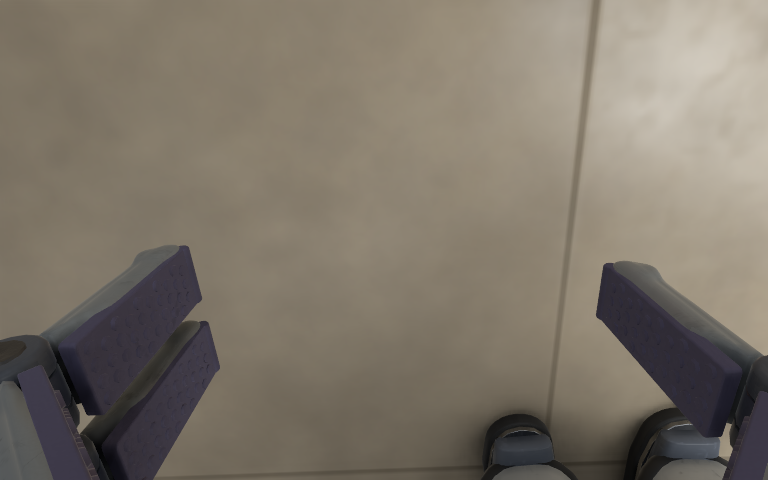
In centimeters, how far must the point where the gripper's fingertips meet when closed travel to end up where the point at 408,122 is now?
24.7

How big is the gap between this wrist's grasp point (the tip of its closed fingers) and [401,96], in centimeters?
24.9

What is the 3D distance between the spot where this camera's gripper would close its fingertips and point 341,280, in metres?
0.280

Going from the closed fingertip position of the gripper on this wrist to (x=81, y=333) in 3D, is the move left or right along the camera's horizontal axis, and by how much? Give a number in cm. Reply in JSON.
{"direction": "left", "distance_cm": 6.5}

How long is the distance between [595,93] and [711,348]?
30.5cm

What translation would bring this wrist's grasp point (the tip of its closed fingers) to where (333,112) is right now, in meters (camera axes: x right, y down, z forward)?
(-0.046, -0.122, 0.216)

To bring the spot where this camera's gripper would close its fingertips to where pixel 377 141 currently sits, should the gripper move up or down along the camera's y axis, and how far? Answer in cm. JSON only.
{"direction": "up", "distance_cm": 10.0}

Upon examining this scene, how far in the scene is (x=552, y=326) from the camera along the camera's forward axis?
16.74 inches

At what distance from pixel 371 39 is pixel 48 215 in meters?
0.326

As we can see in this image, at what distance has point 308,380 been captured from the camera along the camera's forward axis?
0.454 meters

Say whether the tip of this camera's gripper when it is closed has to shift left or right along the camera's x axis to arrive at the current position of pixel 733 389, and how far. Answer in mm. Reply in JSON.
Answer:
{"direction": "right", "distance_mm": 64}

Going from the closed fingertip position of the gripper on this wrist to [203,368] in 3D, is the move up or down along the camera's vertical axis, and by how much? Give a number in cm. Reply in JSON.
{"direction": "down", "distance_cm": 2.1}

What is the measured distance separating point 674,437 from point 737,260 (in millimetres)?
191

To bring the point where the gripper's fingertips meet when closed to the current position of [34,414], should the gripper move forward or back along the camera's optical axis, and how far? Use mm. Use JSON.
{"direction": "back", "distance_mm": 67}

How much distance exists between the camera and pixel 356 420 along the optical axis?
0.476 meters

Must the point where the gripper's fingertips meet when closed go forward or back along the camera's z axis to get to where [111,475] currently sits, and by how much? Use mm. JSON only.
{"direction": "back", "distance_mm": 32}

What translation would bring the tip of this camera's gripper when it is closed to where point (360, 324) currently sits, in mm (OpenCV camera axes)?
(-28, 66, 295)

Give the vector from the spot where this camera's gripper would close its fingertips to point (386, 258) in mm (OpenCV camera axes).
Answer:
(-2, -1, 266)

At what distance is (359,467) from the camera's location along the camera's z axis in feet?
1.653

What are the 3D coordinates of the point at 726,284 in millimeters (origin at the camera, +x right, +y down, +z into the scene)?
(325, 42, 405)
